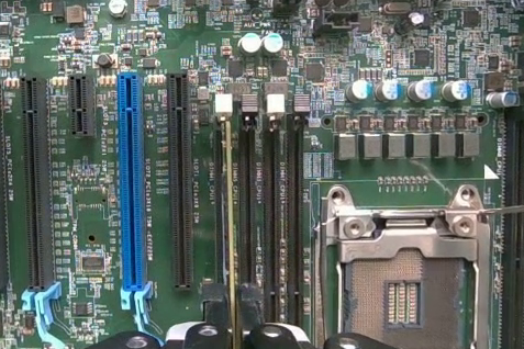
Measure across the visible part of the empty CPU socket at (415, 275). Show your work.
Actual span ~ 6.5 cm
Edge pixels: (337, 275), (487, 276)
Span in pixels = sqrt((487 - 337)**2 + (276 - 275)**2) = 150 px
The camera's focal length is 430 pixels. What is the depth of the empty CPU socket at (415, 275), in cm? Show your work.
Depth = focal length * actual span / span in pixels = 430 * 6.5 / 150 = 18.6 cm
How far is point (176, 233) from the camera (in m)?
0.183
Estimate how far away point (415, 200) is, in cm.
18.5
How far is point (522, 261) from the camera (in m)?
0.183
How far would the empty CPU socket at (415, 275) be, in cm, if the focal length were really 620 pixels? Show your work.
Depth = focal length * actual span / span in pixels = 620 * 6.5 / 150 = 26.9 cm
